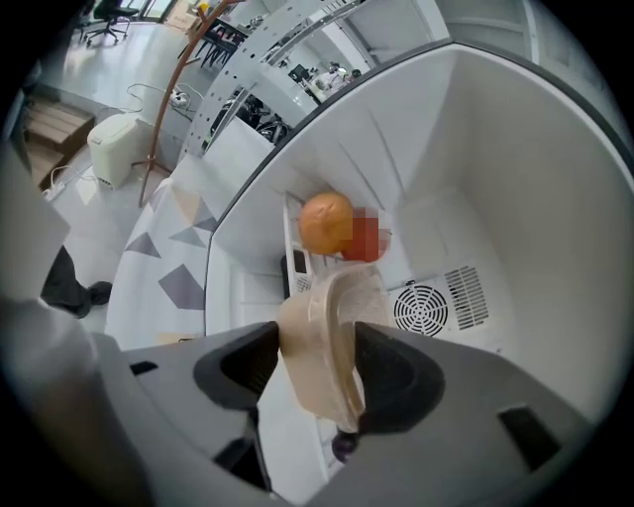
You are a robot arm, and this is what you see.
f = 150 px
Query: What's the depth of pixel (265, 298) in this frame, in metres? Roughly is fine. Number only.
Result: 0.31
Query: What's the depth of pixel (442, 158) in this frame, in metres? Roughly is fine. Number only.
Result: 0.14
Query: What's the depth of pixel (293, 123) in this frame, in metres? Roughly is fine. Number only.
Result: 0.30
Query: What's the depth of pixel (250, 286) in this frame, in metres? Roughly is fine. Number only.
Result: 0.30
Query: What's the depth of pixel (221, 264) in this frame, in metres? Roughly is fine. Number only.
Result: 0.26
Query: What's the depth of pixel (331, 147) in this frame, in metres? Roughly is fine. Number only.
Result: 0.13
